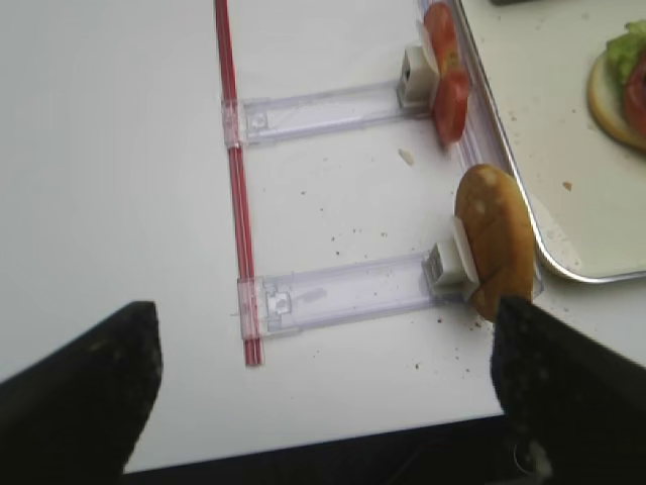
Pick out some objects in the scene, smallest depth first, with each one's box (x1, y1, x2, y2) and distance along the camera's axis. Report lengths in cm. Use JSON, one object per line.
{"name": "white plastic block", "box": [426, 216, 479, 300], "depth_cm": 27.8}
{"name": "red rod", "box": [214, 0, 263, 367], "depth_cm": 30.8}
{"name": "red tomato slice", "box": [432, 68, 469, 147], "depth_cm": 31.7}
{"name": "clear plastic rail", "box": [238, 252, 464, 340], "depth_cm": 32.0}
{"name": "red tomato slice", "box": [424, 2, 459, 76], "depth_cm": 32.6}
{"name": "metal tray", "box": [457, 0, 646, 283], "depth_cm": 33.7}
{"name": "white plastic block", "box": [397, 46, 439, 107], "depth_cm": 33.9}
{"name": "green lettuce", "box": [607, 20, 646, 86], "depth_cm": 34.2}
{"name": "clear plastic rail", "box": [223, 81, 429, 148], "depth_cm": 37.3}

